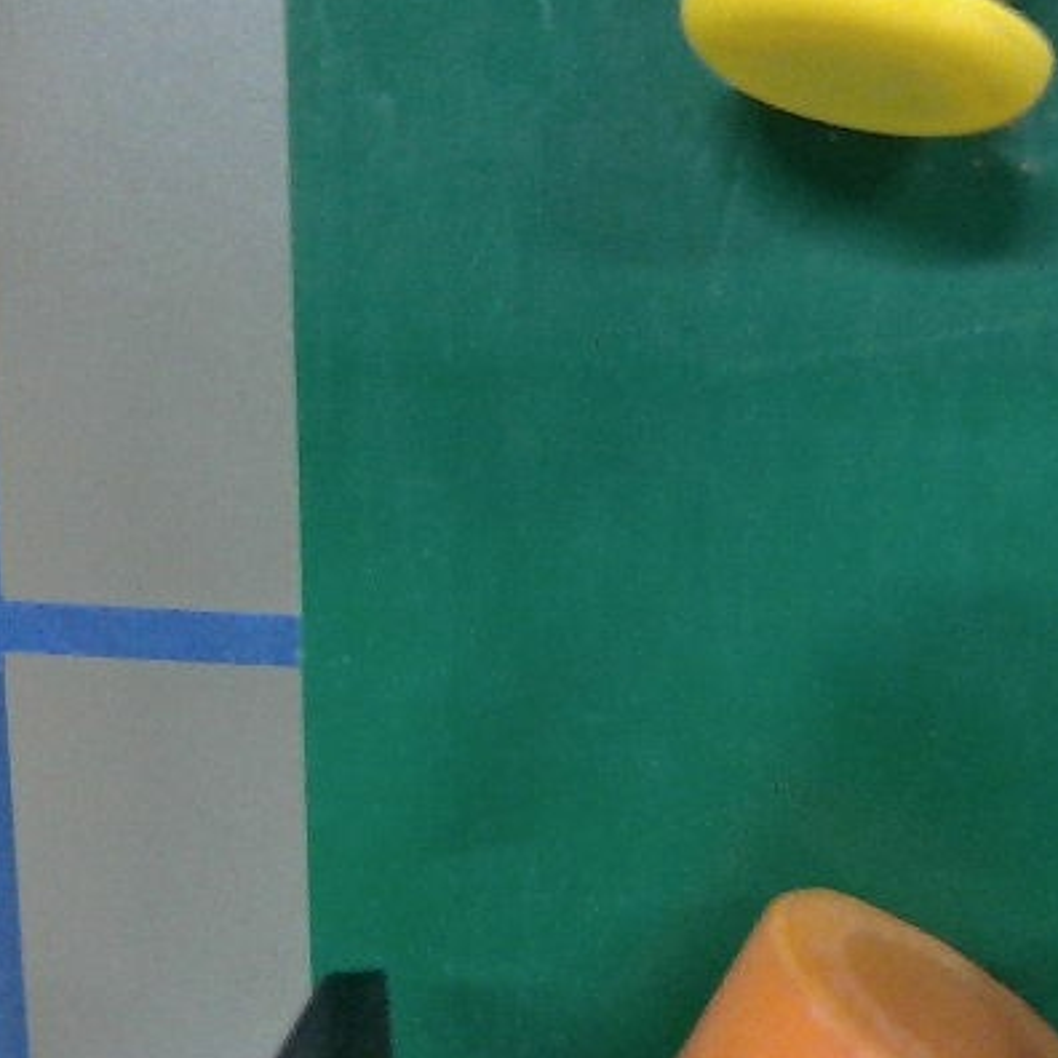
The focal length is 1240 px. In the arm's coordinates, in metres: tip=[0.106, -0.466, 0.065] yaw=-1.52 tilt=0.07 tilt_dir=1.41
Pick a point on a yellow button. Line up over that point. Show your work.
Yellow button: pixel (842, 28)
Where the gripper would land: (759, 995)
Offset right in the image ~ 0.011 m
Offset up in the image ~ 0.115 m
Image right, in the arm's axes = (cos(yaw), sin(yaw)) = (cos(-1.52), sin(-1.52)) = (0.051, -0.999)
Image up, in the arm's axes = (-sin(yaw), cos(yaw)) = (0.999, 0.051)
Move = offset right * image right + offset up * image up = 0.011 * (0.051, -0.999) + 0.115 * (0.999, 0.051) = (0.115, -0.005) m
Goal = tip + move = (0.106, -0.466) + (0.115, -0.005) = (0.221, -0.471) m
Length of the move = sqrt(0.115**2 + (-0.005)**2) = 0.115 m
Lined up already (within 0.02 m)? 0.115 >= 0.02, so no
